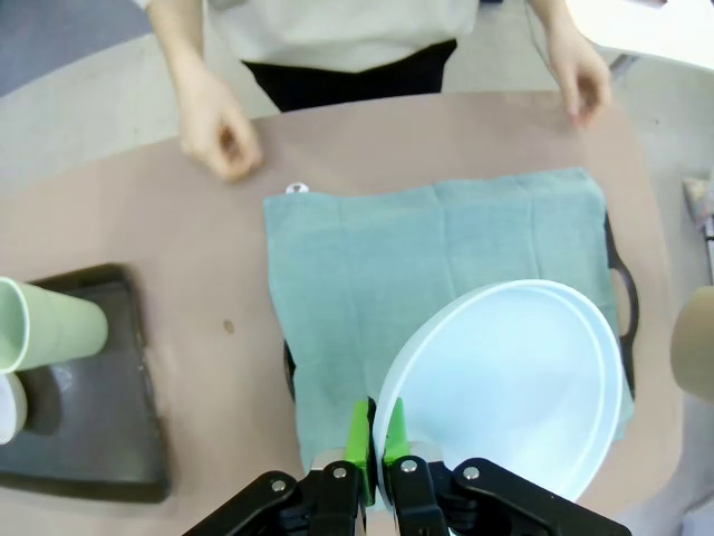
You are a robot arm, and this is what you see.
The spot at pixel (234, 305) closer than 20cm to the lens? no
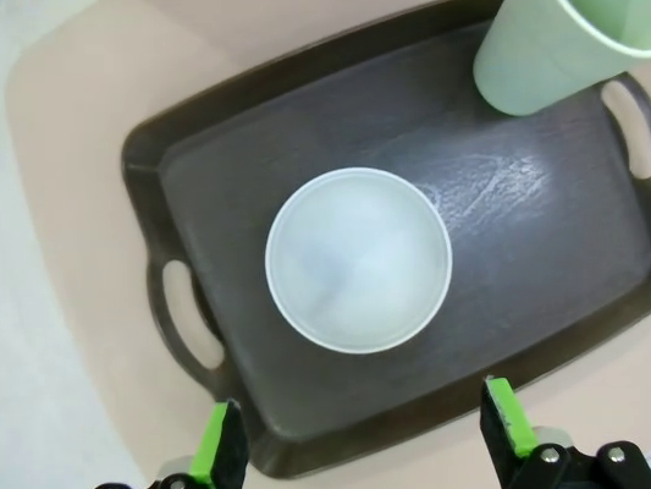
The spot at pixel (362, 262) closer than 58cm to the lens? yes
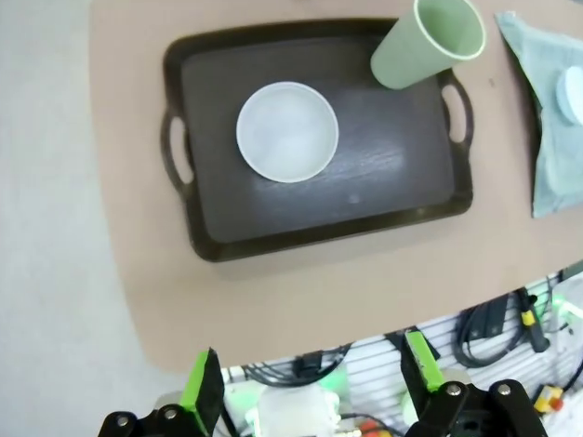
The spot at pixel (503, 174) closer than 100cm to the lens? yes
